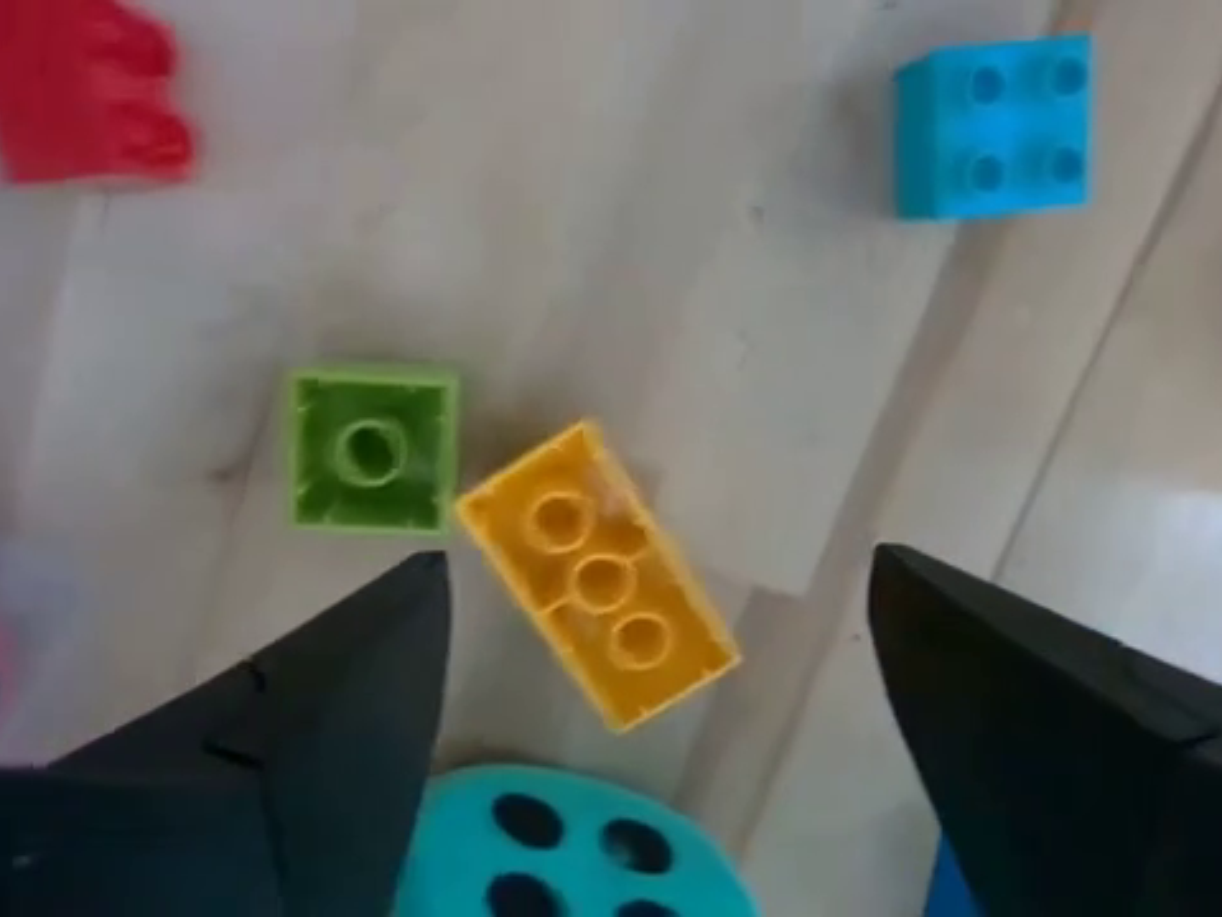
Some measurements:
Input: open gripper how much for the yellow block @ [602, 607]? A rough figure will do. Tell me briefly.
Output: About 0.03 m, judging by the image.
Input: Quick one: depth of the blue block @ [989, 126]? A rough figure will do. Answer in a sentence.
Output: It's 0.16 m away.
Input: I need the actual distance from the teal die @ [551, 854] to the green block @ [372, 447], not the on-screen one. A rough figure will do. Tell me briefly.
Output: Best guess: 0.09 m.
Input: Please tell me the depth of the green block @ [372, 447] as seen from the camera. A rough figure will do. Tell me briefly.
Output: About 0.16 m.
